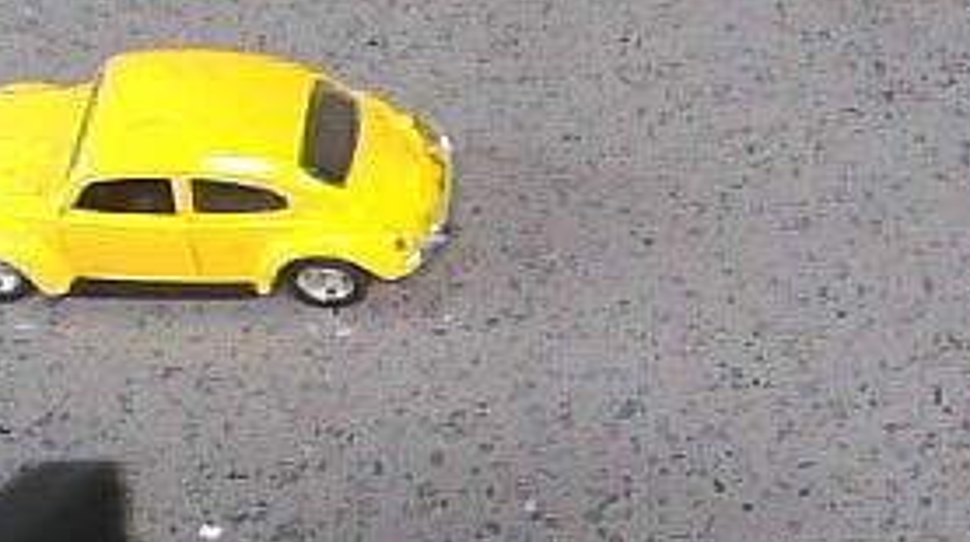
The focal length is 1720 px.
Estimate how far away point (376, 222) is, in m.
0.349
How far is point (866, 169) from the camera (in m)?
0.385
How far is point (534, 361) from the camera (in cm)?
35.1
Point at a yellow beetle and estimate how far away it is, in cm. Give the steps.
Position in the image: (197, 166)
Edge pixels: (175, 285), (180, 51)
Size in the image = √((180 − 175)² + (285 − 51)²) = 234 px
Real size ≈ 4.8 cm
Depth = focal length × real size ÷ size in the image = 1720 × 4.8 ÷ 234 = 35.3 cm
